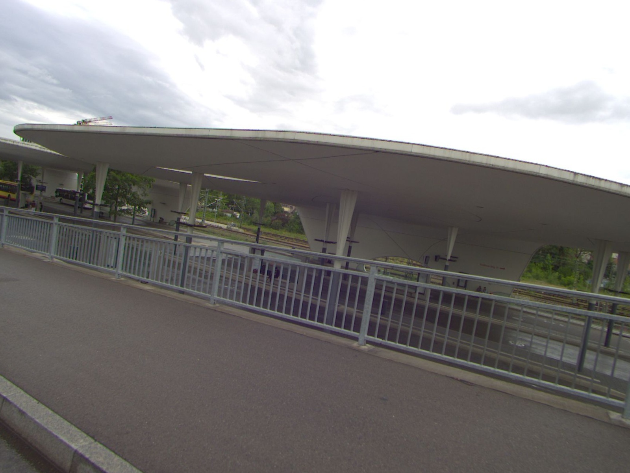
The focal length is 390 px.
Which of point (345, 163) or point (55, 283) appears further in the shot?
point (345, 163)

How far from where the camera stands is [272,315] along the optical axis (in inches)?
855

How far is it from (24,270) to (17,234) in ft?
10.2

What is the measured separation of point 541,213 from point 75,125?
65.2ft

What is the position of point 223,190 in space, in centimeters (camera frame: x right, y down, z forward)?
(-884, -426, 3758)

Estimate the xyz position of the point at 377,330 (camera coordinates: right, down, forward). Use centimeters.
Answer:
(358, 518, 2214)

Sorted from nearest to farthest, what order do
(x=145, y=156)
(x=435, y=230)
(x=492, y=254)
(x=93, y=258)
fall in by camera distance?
(x=93, y=258)
(x=145, y=156)
(x=492, y=254)
(x=435, y=230)

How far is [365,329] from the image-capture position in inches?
862

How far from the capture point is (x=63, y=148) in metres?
22.3

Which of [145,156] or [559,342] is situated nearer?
[145,156]

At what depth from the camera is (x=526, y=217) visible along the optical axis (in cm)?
1515

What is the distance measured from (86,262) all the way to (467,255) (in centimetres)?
4100

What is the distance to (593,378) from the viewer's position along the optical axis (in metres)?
19.1

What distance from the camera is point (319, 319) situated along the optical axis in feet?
73.8

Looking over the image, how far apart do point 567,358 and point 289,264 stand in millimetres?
24285

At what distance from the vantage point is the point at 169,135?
1443 cm

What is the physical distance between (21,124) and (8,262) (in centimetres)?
1739

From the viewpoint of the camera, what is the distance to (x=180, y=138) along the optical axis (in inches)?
567

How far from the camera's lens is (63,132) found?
18588 millimetres

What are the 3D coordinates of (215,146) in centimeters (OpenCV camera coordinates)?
(-351, -309, 1388)

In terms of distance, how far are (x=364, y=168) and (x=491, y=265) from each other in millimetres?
34423

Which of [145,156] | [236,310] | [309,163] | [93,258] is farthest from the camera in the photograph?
[236,310]

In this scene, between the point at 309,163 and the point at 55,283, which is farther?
the point at 309,163
